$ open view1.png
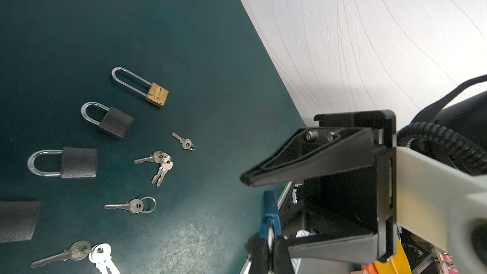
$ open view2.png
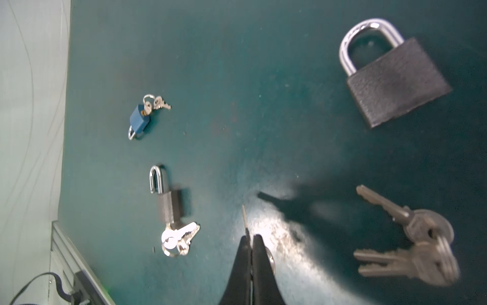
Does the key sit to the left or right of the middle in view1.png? left
